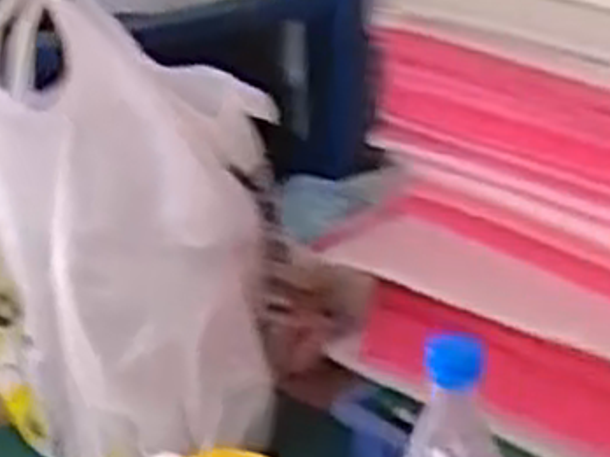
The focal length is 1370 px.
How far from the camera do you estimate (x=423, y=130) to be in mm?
1077

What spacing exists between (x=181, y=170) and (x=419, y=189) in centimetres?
22.5

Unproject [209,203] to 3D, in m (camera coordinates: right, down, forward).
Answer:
(-0.070, -0.018, 0.994)

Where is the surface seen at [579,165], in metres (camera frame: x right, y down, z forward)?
(0.192, -0.045, 0.967)

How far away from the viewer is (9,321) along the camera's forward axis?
101.6 centimetres

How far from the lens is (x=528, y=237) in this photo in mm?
1021

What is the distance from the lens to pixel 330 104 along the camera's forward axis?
1.45 meters

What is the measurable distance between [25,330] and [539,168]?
1.287 feet

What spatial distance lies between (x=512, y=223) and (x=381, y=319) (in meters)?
0.14

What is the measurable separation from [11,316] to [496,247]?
364 mm

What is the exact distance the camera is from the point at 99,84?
39.60 inches

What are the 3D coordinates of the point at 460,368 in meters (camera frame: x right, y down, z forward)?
(0.084, 0.076, 0.751)

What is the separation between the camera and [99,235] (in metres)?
0.93

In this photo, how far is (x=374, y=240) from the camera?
106.0cm

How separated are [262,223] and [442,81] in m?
0.18

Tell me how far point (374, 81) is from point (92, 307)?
0.31m

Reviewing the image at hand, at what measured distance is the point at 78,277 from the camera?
0.95 metres

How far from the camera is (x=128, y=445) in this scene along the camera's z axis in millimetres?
982
